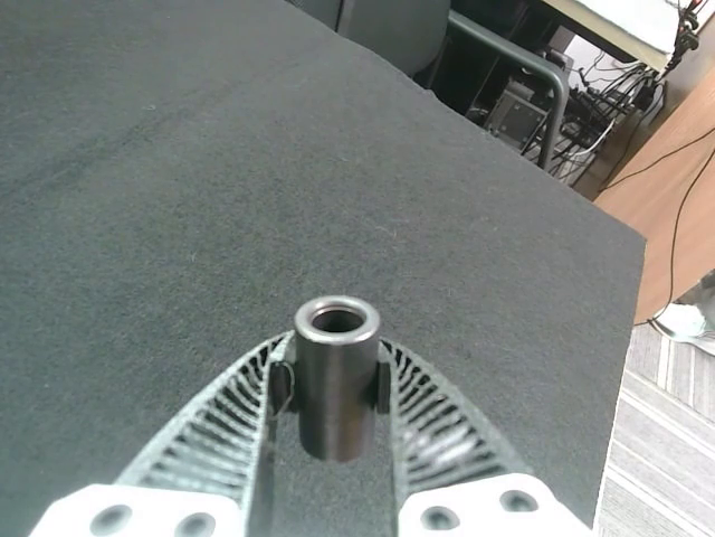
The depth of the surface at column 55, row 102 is 273 mm.
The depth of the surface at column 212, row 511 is 73 mm.
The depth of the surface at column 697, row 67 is 1064 mm.
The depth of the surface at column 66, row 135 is 261 mm.
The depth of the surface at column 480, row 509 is 75 mm.
